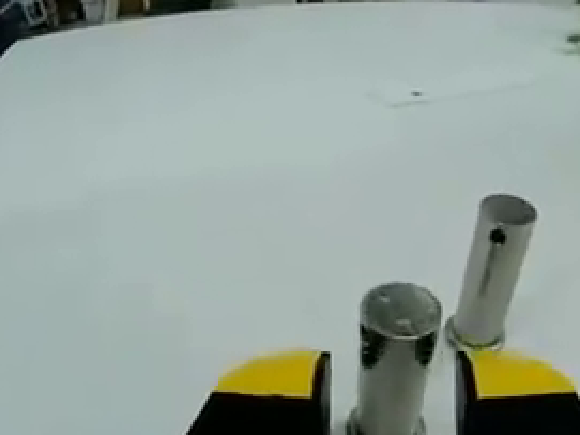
Q1. What's the camera's distance to the spot at pixel (275, 279) (centimeters)?
A1. 21 centimeters

Q2. How far back from the lens is the spot at pixel (540, 193) (centimeters)?
A2. 26 centimeters

Q3. Would you say the spot at pixel (392, 114) lies more than 20 centimeters from where the camera is? Return a boolean.
A3. true

Q4. Between the spot at pixel (418, 69) and the spot at pixel (474, 423), which is further from where the shot was taken?
A4. the spot at pixel (418, 69)

Q5. What's the depth of the spot at pixel (144, 234) in this frame (centimeters)?
A5. 24 centimeters

Q6. Please tell me the depth of the spot at pixel (223, 333) as seen from the camera. Give it in centimeters.
A6. 18 centimeters

Q7. How distant is the spot at pixel (540, 193) from the spot at pixel (275, 279) (centimeters)?
A7. 18 centimeters

Q8. how far the spot at pixel (418, 69) from the spot at pixel (144, 234)
Give it in centimeters.
A8. 38 centimeters

